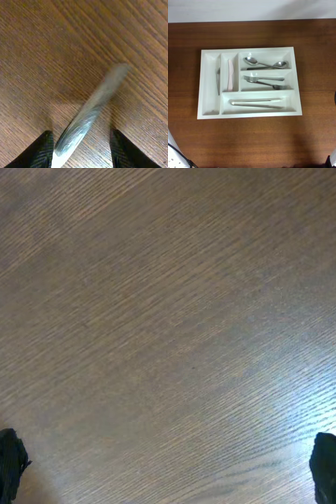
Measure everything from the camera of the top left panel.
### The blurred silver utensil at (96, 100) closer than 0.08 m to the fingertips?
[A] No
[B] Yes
B

